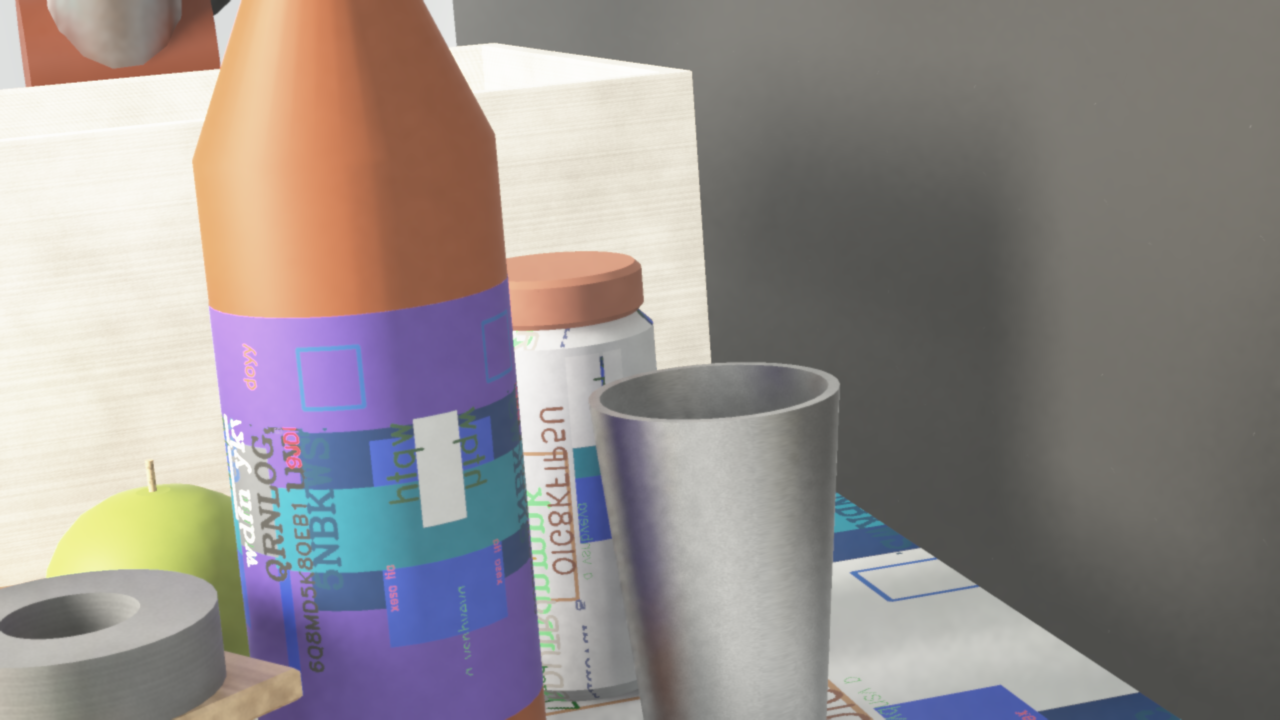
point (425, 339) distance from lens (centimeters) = 50.5
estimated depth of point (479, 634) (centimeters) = 52.6
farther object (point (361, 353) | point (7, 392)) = point (7, 392)
